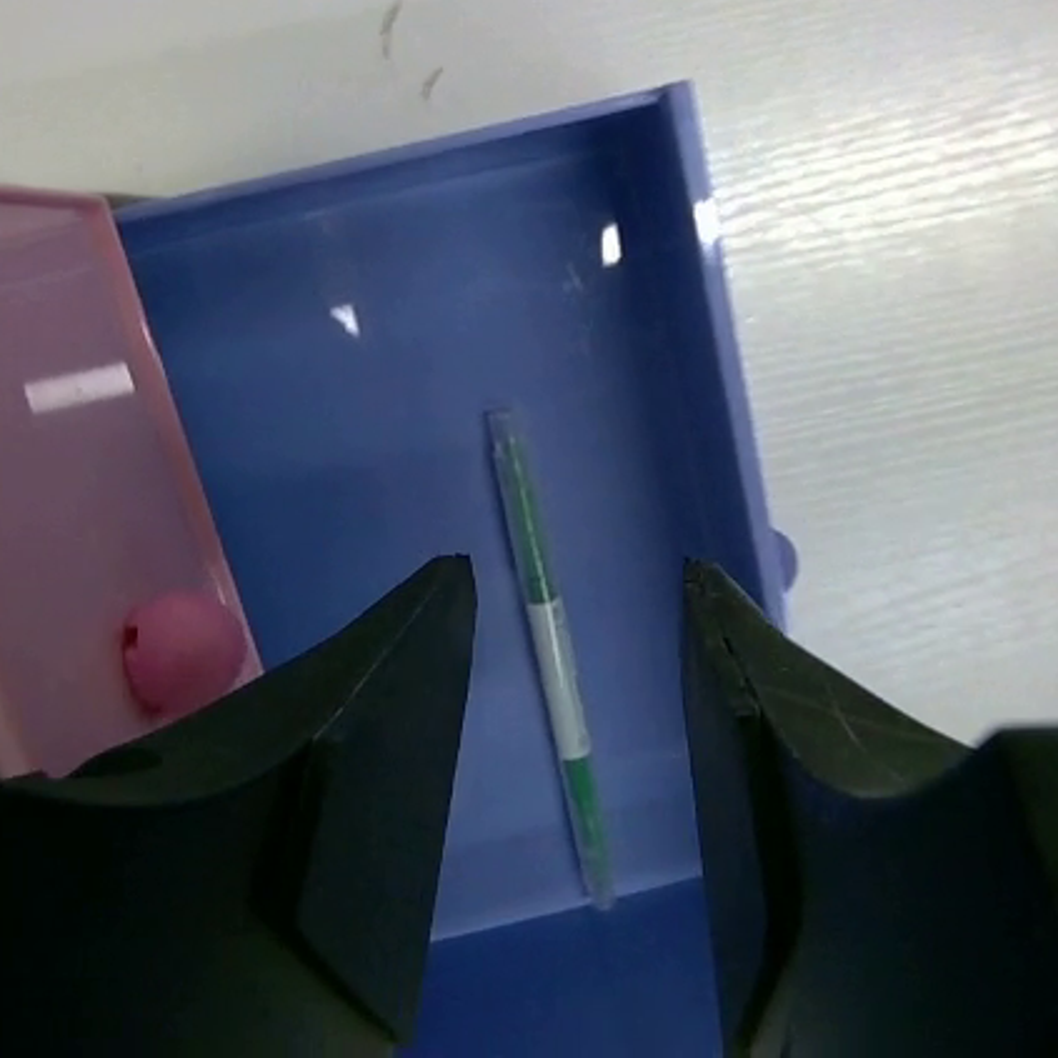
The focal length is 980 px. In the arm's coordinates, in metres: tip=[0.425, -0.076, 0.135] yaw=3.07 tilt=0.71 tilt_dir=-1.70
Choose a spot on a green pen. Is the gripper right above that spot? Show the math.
Green pen: pixel (544, 609)
Where the gripper would land: (564, 456)
Offset right in the picture ~ -0.007 m
Offset up in the picture ~ -0.044 m
Picture right, in the arm's axes = (cos(yaw), sin(yaw)) = (cos(3.07), sin(3.07)) = (-0.997, 0.072)
Picture up, in the arm's axes = (-sin(yaw), cos(yaw)) = (-0.072, -0.997)
Move = offset right * picture right + offset up * picture up = -0.007 * (-0.997, 0.072) + (-0.044) * (-0.072, -0.997) = (0.010, 0.043) m
New position = tip + move = (0.425, -0.076) + (0.010, 0.043) = (0.435, -0.033) m
Length of the move = sqrt(0.010**2 + 0.043**2) = 0.044 m
Lined up (within 0.02 m)? 0.044 >= 0.02, so no
